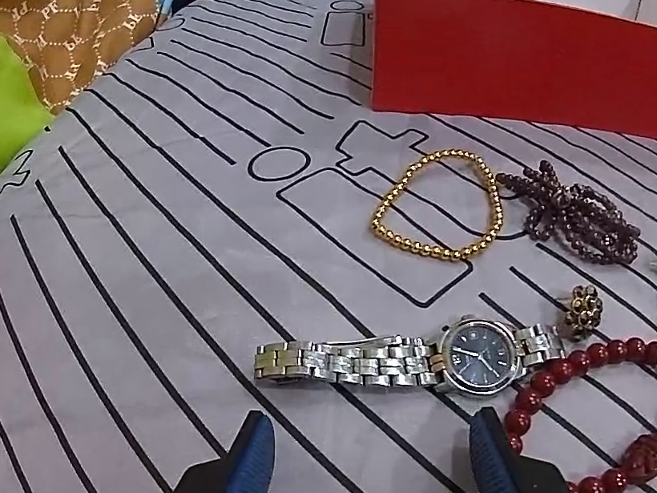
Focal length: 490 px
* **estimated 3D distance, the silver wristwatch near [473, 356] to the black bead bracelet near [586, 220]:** 0.078 m
